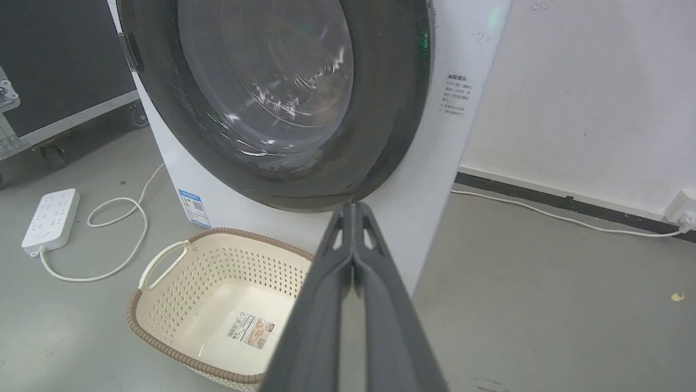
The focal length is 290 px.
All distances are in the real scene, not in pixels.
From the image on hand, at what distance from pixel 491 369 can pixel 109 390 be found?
713 mm

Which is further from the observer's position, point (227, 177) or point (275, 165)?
point (227, 177)

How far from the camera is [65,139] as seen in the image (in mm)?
1095

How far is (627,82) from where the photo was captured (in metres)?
0.680

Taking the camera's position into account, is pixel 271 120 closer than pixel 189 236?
Yes

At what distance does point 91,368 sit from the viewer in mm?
511

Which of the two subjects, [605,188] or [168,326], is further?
[605,188]

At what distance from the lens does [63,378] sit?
0.491m

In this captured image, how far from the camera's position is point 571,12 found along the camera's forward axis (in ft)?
2.127

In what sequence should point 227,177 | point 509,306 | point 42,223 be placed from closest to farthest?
point 227,177
point 509,306
point 42,223

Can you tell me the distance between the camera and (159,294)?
51.5 centimetres

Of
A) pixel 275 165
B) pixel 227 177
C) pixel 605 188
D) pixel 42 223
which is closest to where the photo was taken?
pixel 275 165

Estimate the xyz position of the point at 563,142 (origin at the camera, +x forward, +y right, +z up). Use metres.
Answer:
(0.811, 0.617, 0.155)

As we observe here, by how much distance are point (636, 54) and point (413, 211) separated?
706 mm

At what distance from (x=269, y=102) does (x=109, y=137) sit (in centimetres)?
112.5

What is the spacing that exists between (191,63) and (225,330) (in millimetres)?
512

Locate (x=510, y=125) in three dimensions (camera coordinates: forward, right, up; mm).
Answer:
(840, 479, 207)

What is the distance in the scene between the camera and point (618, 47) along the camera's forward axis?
2.137 ft

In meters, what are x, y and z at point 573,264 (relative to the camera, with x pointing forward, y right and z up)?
(0.757, 0.604, -0.184)

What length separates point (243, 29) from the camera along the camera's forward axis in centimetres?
44.1

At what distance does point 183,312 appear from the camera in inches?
22.59

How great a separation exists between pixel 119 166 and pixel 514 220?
1375 millimetres

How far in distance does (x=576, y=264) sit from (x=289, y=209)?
0.777 m
